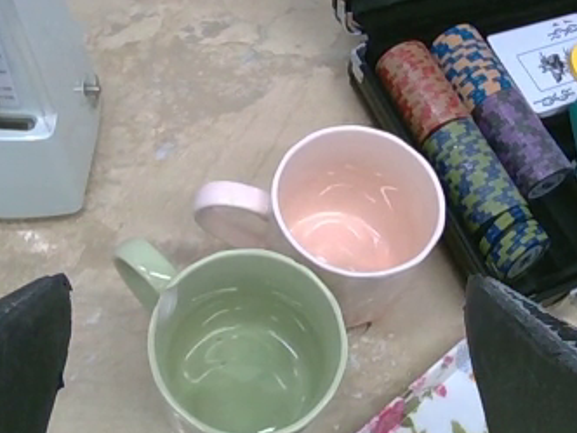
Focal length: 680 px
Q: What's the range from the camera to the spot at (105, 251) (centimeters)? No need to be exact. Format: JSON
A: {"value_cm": 41}
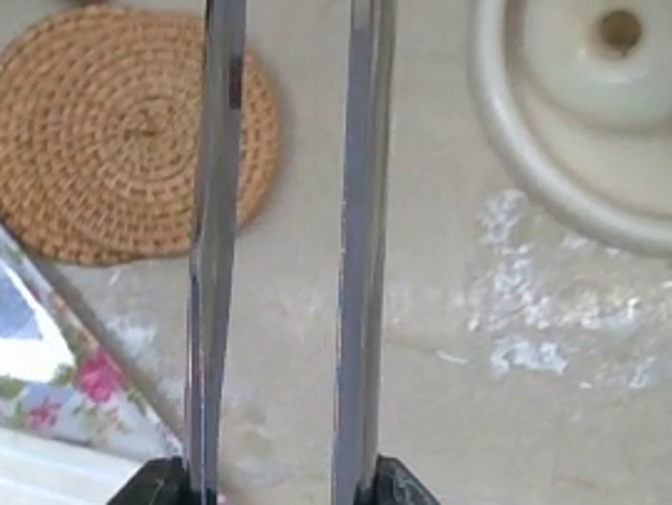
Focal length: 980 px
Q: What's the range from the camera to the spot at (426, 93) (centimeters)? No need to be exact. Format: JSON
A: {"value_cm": 41}
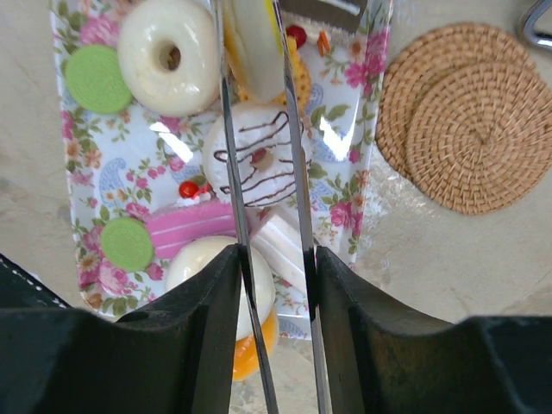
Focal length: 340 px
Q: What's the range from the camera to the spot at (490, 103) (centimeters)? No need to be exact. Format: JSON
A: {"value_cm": 21}
